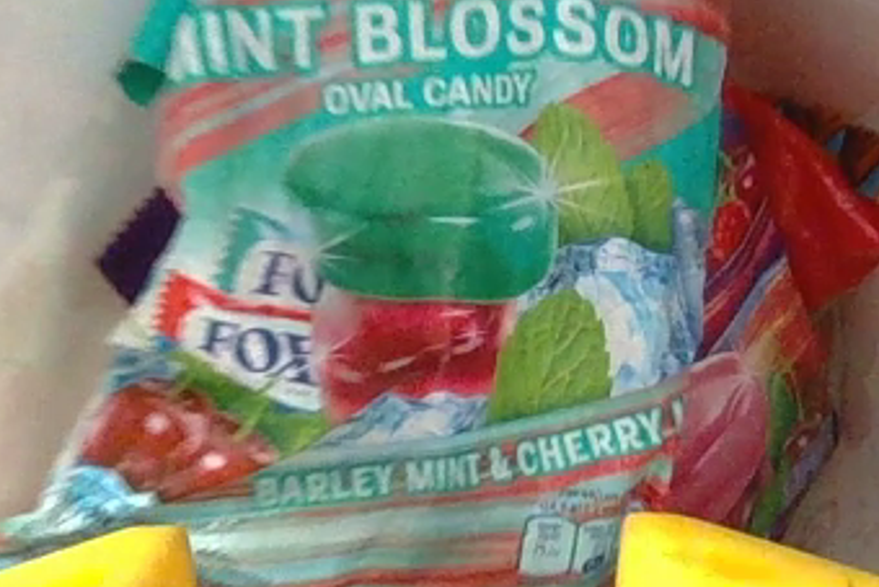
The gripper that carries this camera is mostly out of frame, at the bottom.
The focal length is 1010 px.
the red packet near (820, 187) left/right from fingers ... 9 cm right
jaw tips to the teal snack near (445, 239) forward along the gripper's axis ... 7 cm
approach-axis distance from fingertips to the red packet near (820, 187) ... 12 cm
